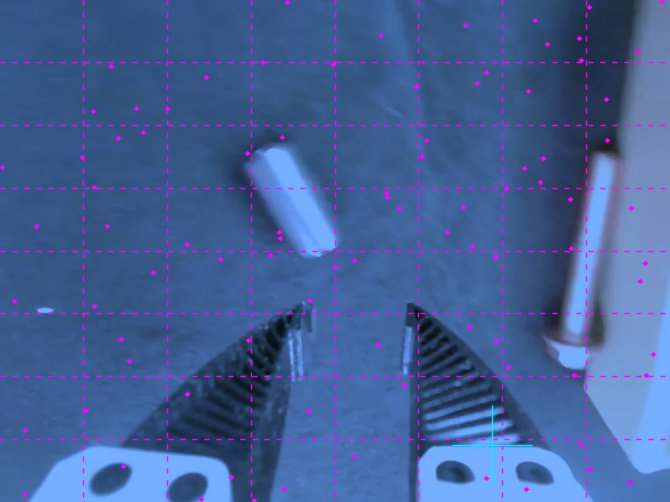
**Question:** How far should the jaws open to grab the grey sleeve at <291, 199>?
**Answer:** ~2.1 centimeters

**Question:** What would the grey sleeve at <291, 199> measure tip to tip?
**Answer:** ~4.8 centimeters

